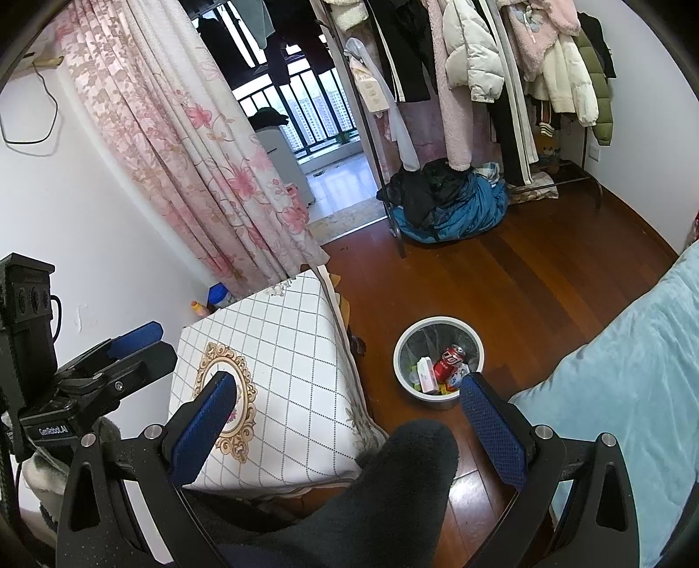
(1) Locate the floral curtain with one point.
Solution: (184, 144)
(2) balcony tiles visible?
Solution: Yes.
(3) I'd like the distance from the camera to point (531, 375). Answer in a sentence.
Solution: Point (531, 375) has a depth from the camera of 74.4 centimeters.
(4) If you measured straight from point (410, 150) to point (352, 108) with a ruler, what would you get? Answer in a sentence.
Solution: The real-world distance between point (410, 150) and point (352, 108) is approximately 35.9 centimeters.
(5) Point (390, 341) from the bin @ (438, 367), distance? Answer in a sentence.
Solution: A straight line from point (390, 341) to the bin @ (438, 367) would be 31.0 centimeters long.
